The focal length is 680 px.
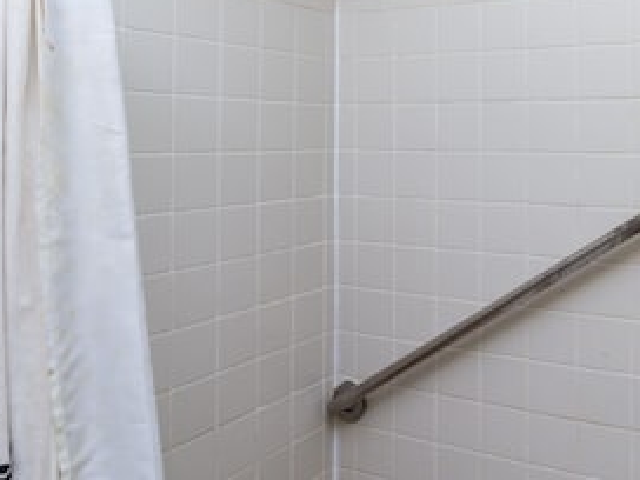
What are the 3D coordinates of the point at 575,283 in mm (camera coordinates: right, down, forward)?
(481, 83, 1233)

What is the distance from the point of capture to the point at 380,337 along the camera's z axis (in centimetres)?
151

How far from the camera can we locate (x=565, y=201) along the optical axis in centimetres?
123

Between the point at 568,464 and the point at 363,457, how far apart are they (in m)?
0.46

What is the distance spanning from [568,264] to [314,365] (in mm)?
616

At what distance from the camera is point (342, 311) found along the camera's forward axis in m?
1.57

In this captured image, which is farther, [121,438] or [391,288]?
[391,288]

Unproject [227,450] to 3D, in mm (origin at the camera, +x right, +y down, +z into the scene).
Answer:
(-154, 376, 1384)

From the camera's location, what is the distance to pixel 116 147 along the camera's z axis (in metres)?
0.79

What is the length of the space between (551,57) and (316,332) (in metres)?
0.77

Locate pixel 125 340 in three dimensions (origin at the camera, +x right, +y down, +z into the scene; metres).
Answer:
(-0.20, 0.10, 0.81)

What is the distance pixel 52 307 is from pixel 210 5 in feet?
2.24

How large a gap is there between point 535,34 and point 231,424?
36.8 inches

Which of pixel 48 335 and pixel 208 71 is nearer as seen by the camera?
pixel 48 335

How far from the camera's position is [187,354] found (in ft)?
4.24

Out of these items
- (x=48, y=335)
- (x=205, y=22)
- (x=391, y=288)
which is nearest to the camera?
(x=48, y=335)

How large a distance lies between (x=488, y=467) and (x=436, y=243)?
45 cm

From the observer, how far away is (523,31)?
1236 mm

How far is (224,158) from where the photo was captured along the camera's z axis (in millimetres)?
1310

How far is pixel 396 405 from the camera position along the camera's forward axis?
150 centimetres

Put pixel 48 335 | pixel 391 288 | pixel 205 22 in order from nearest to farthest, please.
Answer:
pixel 48 335, pixel 205 22, pixel 391 288

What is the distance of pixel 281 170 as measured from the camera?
4.65ft

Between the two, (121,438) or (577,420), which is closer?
(121,438)
